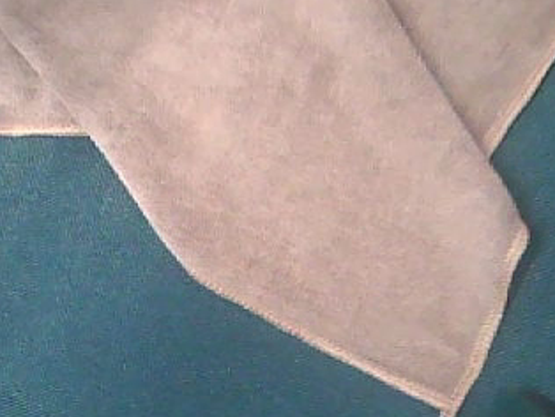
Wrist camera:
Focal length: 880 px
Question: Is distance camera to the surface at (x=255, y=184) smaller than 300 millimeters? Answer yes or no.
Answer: No.

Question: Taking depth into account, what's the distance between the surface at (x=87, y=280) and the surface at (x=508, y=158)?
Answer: 215 millimeters.

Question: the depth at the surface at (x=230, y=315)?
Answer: 436 millimeters.

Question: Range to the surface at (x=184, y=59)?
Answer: 451 millimeters.

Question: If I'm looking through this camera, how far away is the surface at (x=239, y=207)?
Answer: 437 millimeters.

